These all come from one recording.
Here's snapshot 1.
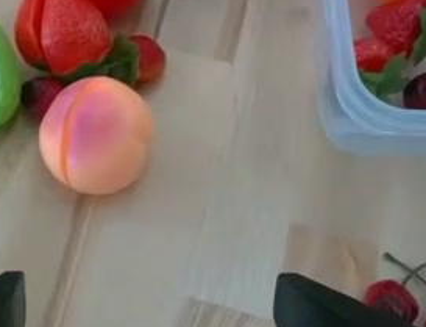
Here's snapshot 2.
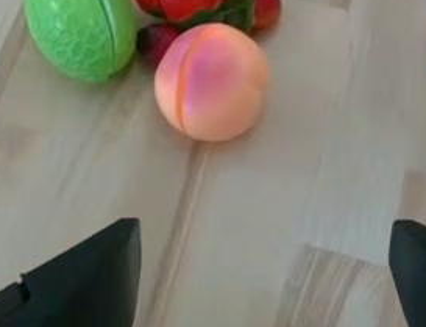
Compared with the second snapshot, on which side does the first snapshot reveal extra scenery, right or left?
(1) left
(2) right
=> 2
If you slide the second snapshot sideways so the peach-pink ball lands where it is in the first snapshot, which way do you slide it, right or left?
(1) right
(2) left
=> 2
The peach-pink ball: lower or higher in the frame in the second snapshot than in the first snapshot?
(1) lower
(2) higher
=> 2
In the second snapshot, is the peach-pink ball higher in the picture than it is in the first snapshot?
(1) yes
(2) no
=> 1
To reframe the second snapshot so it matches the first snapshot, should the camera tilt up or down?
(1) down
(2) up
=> 2
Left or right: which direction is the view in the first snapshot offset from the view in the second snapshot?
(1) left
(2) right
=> 2
